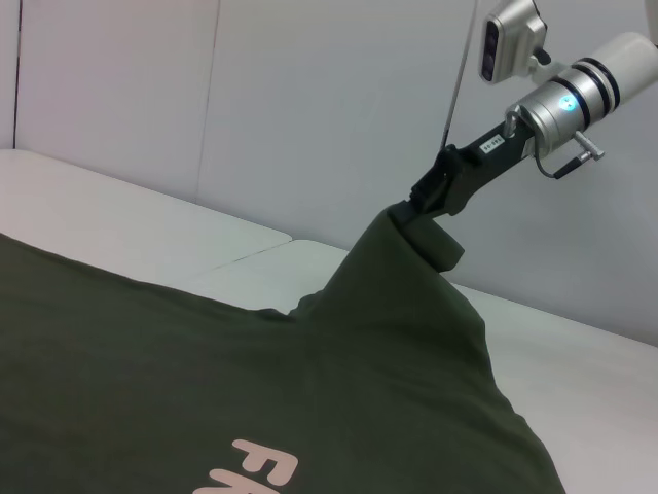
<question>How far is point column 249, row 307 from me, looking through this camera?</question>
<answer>64.8 cm.</answer>
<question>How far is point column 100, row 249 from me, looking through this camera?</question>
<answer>72.9 cm.</answer>
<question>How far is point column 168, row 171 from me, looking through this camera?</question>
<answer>101.6 cm.</answer>
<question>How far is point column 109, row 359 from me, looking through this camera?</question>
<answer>49.0 cm.</answer>
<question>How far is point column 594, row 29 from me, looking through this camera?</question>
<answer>73.8 cm.</answer>
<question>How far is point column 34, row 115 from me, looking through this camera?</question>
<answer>109.4 cm.</answer>
